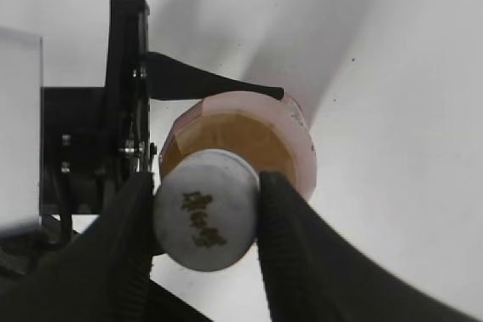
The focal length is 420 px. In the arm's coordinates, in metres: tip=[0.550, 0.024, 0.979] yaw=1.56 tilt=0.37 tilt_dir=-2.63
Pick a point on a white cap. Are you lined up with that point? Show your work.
White cap: at (206, 210)
Going straight down, the gripper lands at: (208, 204)
Offset right in the image ~ 0.003 m
Offset up in the image ~ 0.003 m
Image right, in the arm's axes = (cos(yaw), sin(yaw)) = (cos(1.56), sin(1.56)) = (0.011, 1.000)
Image up, in the arm's axes = (-sin(yaw), cos(yaw)) = (-1.000, 0.011)
Move = offset right * image right + offset up * image up = 0.003 * (0.011, 1.000) + 0.003 * (-1.000, 0.011) = (-0.003, 0.003) m
Goal = tip + move = (0.550, 0.024) + (-0.003, 0.003) = (0.547, 0.027) m
Distance to move = sqrt((-0.003)**2 + 0.003**2) = 0.004 m
Lined up (within 0.02 m)? 0.004 < 0.02, so yes
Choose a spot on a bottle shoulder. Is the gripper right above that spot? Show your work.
Bottle shoulder: at (278, 137)
Going straight down, the gripper lands at: (208, 204)
Offset right in the image ~ 0.020 m
Offset up in the image ~ 0.015 m
Image right, in the arm's axes = (cos(yaw), sin(yaw)) = (cos(1.56), sin(1.56)) = (0.011, 1.000)
Image up, in the arm's axes = (-sin(yaw), cos(yaw)) = (-1.000, 0.011)
Move = offset right * image right + offset up * image up = 0.020 * (0.011, 1.000) + 0.015 * (-1.000, 0.011) = (-0.015, 0.020) m
Goal = tip + move = (0.550, 0.024) + (-0.015, 0.020) = (0.535, 0.044) m
Distance to move = sqrt((-0.015)**2 + 0.020**2) = 0.025 m
Lined up (within 0.02 m)? 0.025 >= 0.02, so no
